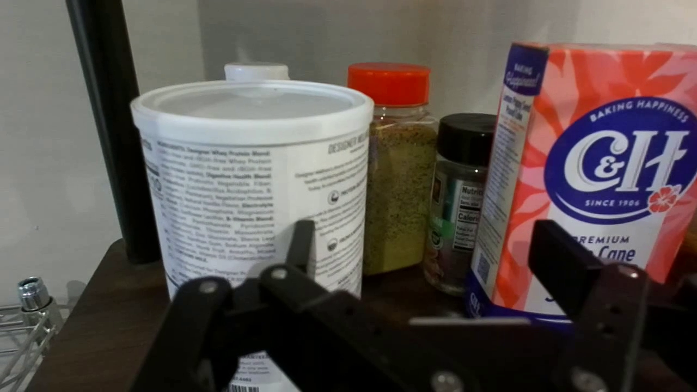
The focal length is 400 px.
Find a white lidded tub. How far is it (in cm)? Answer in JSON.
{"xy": [256, 190], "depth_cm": 14.5}
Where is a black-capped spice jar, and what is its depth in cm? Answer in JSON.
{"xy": [460, 201], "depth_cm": 25.0}
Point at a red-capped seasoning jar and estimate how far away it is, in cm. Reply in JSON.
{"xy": [400, 185], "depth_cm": 27.0}
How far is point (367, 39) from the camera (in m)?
0.432
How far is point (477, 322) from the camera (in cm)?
9.9
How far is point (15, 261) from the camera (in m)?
0.433
